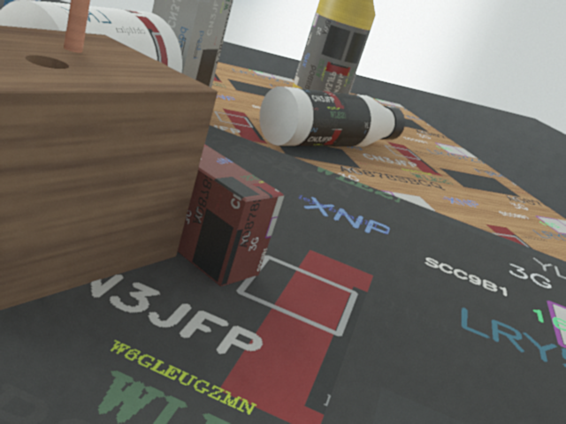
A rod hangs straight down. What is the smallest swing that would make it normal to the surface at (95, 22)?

28 deg

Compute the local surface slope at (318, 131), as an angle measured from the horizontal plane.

84 deg

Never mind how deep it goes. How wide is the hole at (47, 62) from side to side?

0.5 inches

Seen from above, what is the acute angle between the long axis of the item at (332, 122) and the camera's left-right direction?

40 deg

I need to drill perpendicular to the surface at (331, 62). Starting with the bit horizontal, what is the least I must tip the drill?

0 deg

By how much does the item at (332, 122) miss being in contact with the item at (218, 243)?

6.4 inches

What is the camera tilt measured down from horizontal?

23 deg

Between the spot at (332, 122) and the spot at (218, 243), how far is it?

9.3 inches

